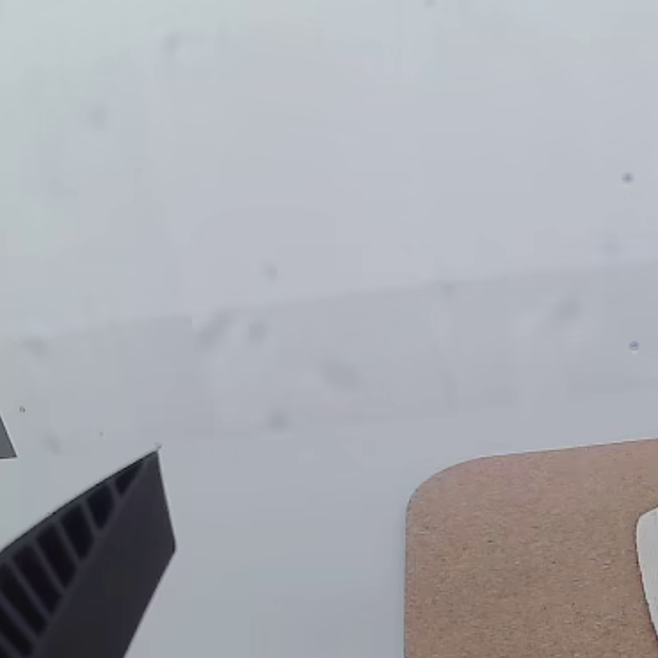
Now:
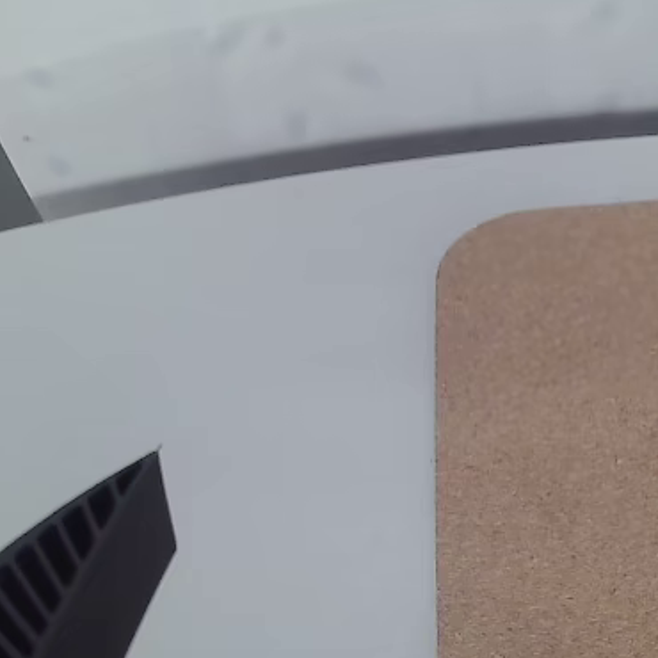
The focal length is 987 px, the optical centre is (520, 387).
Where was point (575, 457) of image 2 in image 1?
[534, 652]
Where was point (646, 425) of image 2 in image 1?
[600, 624]
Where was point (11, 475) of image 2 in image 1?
hidden
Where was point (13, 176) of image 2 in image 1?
[9, 447]
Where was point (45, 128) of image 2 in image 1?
[41, 402]
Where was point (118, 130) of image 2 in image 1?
[110, 414]
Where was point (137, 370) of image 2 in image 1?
hidden
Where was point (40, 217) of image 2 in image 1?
hidden
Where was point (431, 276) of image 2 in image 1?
[402, 511]
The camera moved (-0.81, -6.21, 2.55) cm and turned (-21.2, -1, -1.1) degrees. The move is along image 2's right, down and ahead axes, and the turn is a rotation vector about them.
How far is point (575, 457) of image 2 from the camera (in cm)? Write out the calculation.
Match in image 1: (534, 652)
Lens distortion: too large to triangulate
Depth by eye ≈ 34.9 cm
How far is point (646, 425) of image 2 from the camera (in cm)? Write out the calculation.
Match in image 1: (600, 624)
Lens distortion: too large to triangulate
Depth by eye ≈ 35.4 cm
